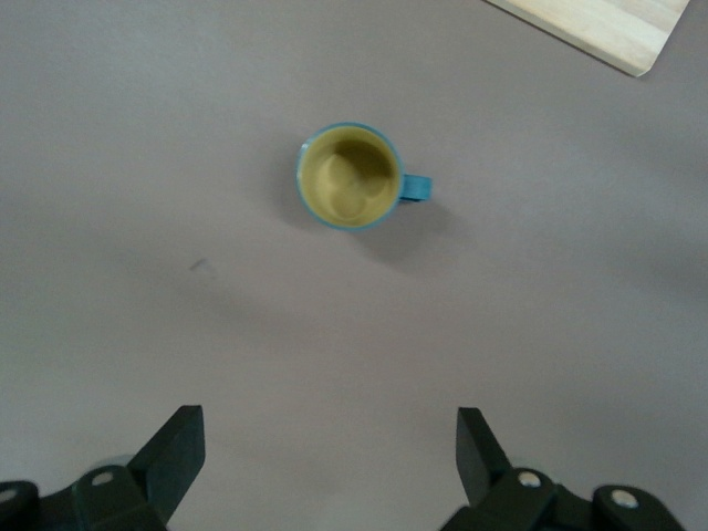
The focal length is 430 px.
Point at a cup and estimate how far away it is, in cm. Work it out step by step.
Location: (352, 181)
Edge pixels: (333, 124), (381, 220)
Size in the image = √((381 - 333)² + (220 - 124)²) = 107 px
Actual size ≈ 8.1 cm
Distance from the camera = focal length × actual size / size in the image = 430 × 8.1 / 107 = 32.6 cm
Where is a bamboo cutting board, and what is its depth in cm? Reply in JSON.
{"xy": [625, 33], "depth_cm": 38.5}
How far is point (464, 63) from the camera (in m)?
0.407
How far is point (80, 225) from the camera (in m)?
0.440
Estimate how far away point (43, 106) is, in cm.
42.6
